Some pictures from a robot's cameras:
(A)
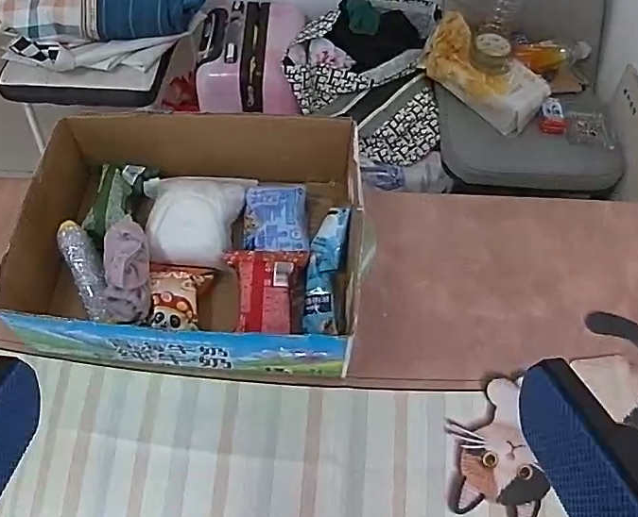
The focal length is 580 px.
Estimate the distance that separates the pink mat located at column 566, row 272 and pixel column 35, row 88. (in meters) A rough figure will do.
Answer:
1.21 m
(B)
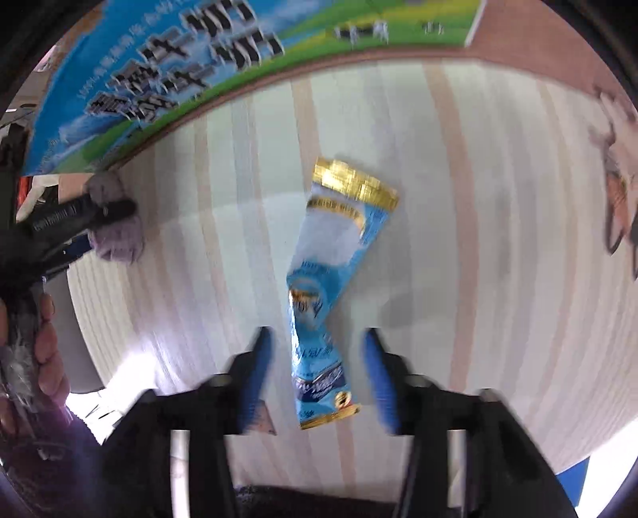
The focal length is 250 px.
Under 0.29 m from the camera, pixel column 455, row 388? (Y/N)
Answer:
Y
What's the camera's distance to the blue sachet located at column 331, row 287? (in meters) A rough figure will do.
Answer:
0.14 m
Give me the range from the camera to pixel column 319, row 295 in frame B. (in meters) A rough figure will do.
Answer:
0.14 m
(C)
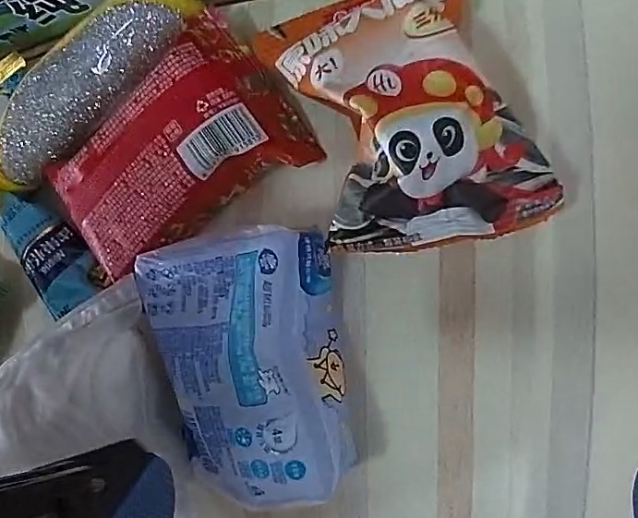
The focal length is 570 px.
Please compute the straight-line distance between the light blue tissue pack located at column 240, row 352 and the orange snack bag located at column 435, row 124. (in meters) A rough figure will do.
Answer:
0.11 m
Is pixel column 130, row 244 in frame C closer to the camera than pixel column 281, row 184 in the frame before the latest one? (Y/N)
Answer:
N
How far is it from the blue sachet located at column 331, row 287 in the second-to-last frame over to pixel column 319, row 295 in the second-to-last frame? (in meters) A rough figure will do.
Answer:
0.01 m
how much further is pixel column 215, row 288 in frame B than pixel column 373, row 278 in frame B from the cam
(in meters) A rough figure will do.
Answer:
0.04 m
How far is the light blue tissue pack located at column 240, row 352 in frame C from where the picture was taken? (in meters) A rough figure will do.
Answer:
0.20 m
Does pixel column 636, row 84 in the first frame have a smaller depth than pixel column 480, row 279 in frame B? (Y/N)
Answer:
N
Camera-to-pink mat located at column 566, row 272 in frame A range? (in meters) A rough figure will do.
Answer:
0.67 m
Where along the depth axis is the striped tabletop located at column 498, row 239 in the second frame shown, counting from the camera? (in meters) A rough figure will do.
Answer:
0.13 m
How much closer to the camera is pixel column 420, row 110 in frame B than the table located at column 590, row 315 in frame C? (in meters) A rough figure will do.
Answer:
0.07 m
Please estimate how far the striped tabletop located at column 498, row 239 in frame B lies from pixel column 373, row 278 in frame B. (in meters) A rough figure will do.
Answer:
0.09 m
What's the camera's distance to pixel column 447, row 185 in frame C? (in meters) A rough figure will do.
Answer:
0.20 m
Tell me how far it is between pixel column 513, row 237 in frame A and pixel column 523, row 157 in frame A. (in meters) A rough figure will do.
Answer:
0.52 m
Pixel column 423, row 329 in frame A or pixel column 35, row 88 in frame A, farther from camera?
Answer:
Pixel column 35, row 88 in frame A
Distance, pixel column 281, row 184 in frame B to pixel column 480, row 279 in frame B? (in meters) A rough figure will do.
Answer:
0.15 m
